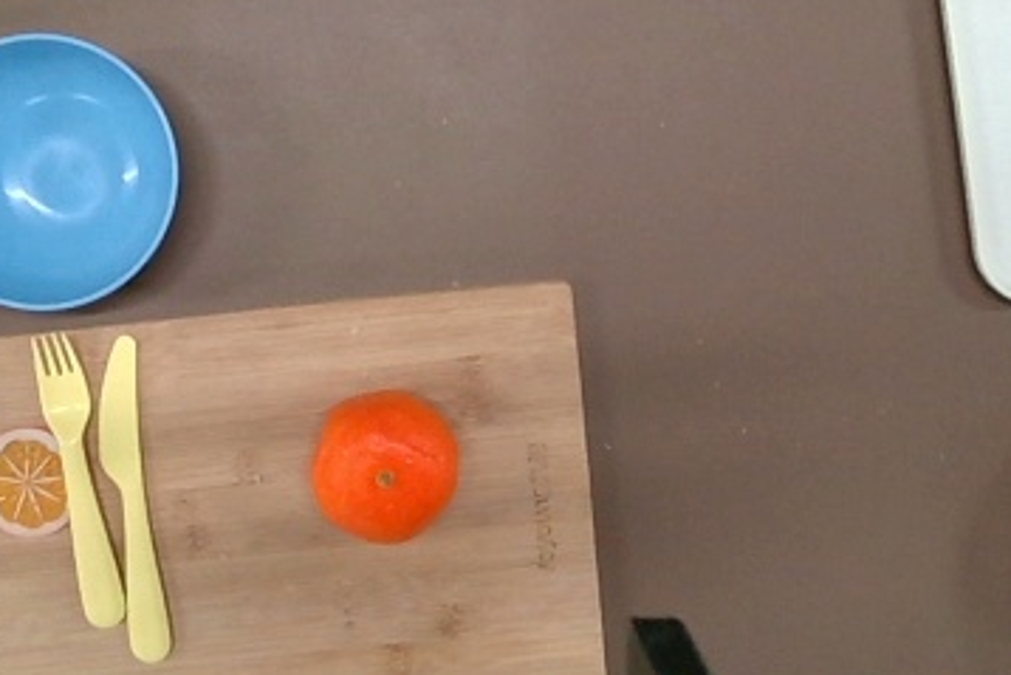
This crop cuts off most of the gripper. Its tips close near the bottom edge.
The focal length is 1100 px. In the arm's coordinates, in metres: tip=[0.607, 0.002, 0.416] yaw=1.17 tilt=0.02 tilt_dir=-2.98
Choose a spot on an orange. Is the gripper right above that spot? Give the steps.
Orange: at (388, 467)
Where the gripper would land: (367, 288)
Offset right in the image ≈ 0.010 m
Offset up in the image ≈ -0.076 m
Image right, in the arm's axes = (cos(yaw), sin(yaw)) = (cos(1.17), sin(1.17)) = (0.390, 0.921)
Image up, in the arm's axes = (-sin(yaw), cos(yaw)) = (-0.921, 0.390)
Move = offset right × image right + offset up × image up = 0.010 × (0.390, 0.921) + (-0.076) × (-0.921, 0.390) = (0.074, -0.020) m
New position = tip + move = (0.607, 0.002) + (0.074, -0.020) = (0.681, -0.018) m
Distance to move = √(0.074² + (-0.020)²) = 0.077 m
Lined up (within 0.02 m)? 0.077 ≥ 0.02, so no
